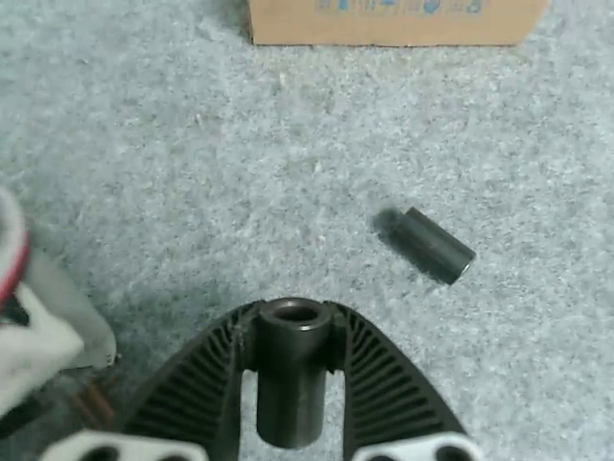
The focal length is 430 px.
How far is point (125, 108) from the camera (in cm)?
21.3
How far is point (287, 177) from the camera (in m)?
0.202
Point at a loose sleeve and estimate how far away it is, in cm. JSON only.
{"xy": [437, 246], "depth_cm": 17.9}
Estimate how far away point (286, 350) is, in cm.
11.1
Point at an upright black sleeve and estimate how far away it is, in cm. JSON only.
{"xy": [291, 394], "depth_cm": 11.4}
